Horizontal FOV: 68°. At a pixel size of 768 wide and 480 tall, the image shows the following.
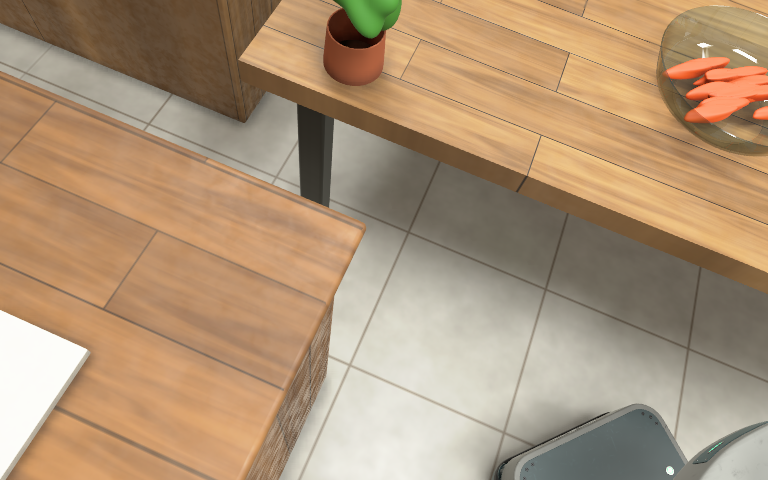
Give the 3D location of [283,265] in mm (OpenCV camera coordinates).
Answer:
(-144, 37, 811)

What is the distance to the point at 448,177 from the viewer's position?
6.737 feet

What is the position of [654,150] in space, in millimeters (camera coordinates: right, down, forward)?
(533, -176, 1114)

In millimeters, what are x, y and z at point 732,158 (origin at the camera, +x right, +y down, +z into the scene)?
(695, -163, 1127)

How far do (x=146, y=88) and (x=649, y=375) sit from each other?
2.002 meters

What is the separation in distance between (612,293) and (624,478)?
678 millimetres

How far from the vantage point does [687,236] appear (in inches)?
40.67

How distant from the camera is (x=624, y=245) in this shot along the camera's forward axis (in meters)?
2.011

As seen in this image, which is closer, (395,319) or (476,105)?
(476,105)

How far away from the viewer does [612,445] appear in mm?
1447

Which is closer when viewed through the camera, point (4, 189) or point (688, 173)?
point (4, 189)

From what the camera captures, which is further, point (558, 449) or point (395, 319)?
point (395, 319)

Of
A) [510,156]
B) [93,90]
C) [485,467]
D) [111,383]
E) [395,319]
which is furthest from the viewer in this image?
[93,90]

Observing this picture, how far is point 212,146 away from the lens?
1997 millimetres

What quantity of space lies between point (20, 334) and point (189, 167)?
12.55 inches

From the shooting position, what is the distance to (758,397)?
1817 millimetres

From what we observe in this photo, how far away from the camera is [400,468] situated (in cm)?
160.1

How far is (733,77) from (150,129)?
1757 mm

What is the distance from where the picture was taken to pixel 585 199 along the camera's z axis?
1044 millimetres

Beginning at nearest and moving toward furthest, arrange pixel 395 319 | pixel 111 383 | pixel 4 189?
pixel 111 383, pixel 4 189, pixel 395 319

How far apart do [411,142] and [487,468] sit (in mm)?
1027

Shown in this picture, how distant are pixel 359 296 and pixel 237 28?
0.901 metres

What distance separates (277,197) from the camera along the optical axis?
85.8cm
